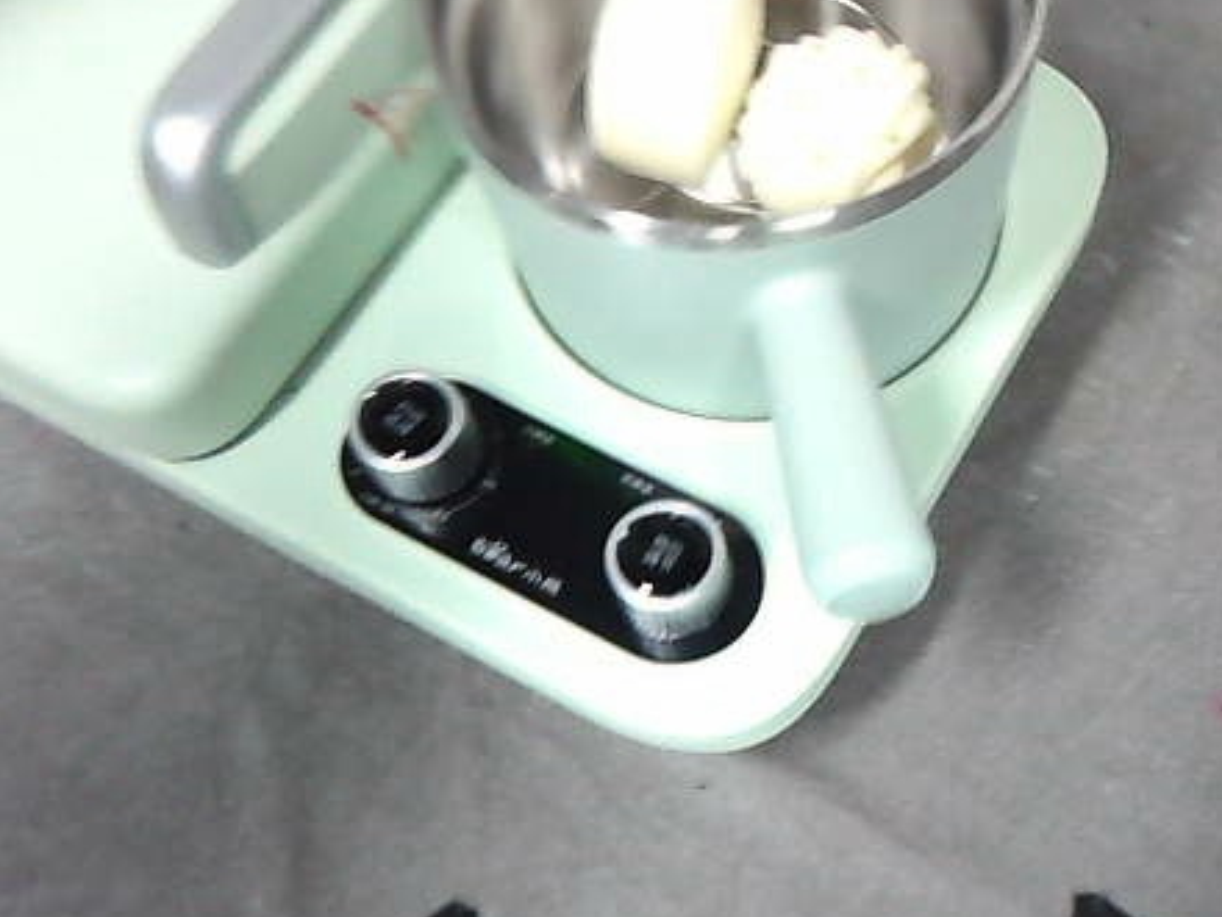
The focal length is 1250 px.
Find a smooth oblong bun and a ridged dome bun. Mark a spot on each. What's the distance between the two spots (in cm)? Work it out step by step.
Smooth oblong bun: pixel (673, 70), depth ≈ 32.3 cm
Ridged dome bun: pixel (831, 112), depth ≈ 32.6 cm
Difference in the image plane ≈ 4.2 cm
Depth difference = 32.6 - 32.3 = 0.3 cm
Distance = √(difference in the image plane² + depth difference²) = √(4.2² + 0.3²) = 4.2 cm
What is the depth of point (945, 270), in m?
0.337
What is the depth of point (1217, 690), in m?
0.390
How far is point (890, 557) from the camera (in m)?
0.279
